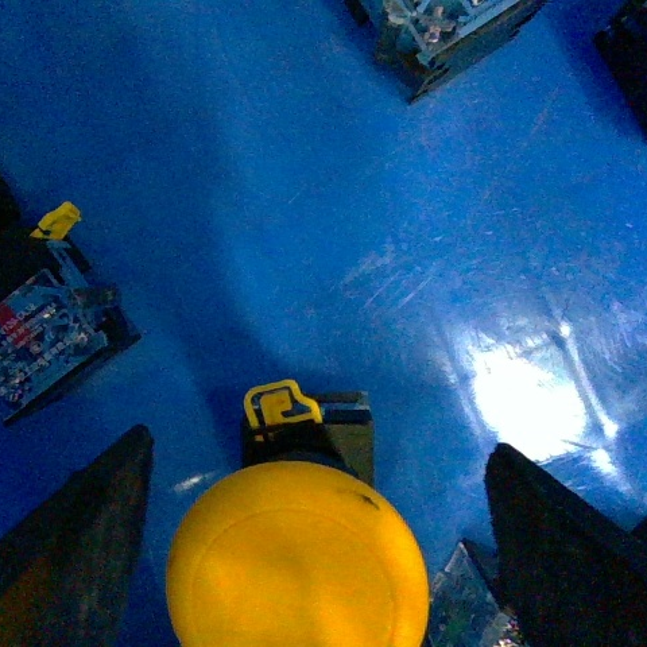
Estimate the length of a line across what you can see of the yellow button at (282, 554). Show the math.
Real span ~ 3.6 cm
Opposite edges: (170, 554), (421, 554)
Apparent span = 421 - 170 = 251 px
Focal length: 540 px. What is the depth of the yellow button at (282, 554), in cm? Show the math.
Depth = focal length * real span / apparent span = 540 * 3.6 / 251 = 7.7 cm
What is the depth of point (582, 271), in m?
0.140
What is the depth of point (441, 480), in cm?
14.2
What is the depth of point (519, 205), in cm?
14.3
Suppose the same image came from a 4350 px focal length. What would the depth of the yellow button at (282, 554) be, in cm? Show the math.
Depth = focal length * real span / apparent span = 4350 * 3.6 / 251 = 62.4 cm
